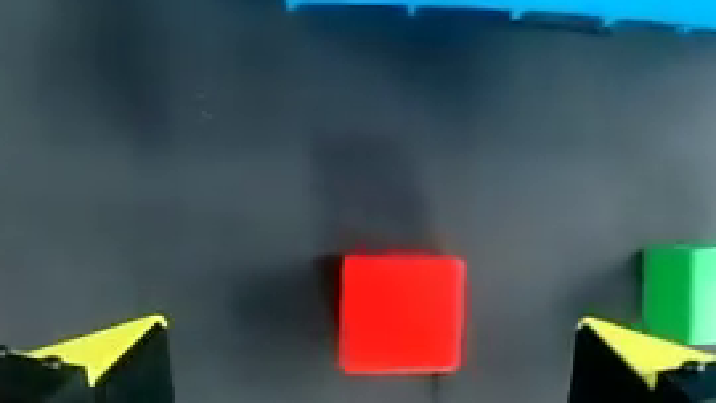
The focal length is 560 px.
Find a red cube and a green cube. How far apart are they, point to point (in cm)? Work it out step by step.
Red cube: pixel (401, 298), depth ≈ 13.1 cm
Green cube: pixel (701, 285), depth ≈ 13.7 cm
Difference in the image plane ≈ 8.8 cm
Depth difference = 13.7 - 13.1 = 0.6 cm
Total distance = √(difference in the image plane² + depth difference²) = √(8.8² + 0.6²) = 8.8 cm
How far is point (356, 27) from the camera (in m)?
0.17
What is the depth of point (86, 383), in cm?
7.1
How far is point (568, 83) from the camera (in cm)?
17.5
